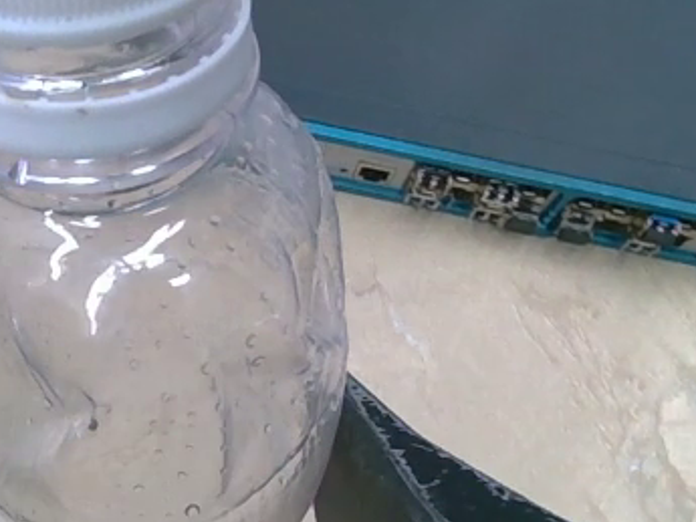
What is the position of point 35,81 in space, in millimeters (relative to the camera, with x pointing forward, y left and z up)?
(67, 25, 15)

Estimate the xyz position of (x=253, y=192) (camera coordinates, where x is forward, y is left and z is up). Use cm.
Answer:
(8.8, 1.0, 0.7)

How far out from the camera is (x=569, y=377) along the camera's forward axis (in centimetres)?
38.2

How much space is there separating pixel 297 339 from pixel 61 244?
0.030m

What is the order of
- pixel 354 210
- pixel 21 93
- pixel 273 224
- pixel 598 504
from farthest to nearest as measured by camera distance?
1. pixel 354 210
2. pixel 598 504
3. pixel 273 224
4. pixel 21 93

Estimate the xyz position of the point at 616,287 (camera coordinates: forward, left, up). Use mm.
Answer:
(407, -114, -11)

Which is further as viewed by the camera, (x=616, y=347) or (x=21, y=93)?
(x=616, y=347)

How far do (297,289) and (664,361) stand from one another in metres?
0.331

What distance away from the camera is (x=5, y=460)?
90mm

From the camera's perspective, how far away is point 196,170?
0.264 ft

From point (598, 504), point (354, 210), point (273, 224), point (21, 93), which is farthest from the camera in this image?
point (354, 210)

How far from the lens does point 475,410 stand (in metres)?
0.366

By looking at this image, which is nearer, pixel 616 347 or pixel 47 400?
pixel 47 400

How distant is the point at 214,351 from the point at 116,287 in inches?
0.51

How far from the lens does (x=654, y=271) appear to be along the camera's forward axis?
16.36 inches

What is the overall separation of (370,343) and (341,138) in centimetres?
8.5

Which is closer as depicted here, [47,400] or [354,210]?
[47,400]

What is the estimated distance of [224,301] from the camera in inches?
3.42

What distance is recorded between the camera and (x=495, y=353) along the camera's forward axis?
0.379m

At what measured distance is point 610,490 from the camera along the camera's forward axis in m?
0.365

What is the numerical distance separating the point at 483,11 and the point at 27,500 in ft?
1.161

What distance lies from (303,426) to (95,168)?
4.4 centimetres

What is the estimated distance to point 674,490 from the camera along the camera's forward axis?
37.1 centimetres
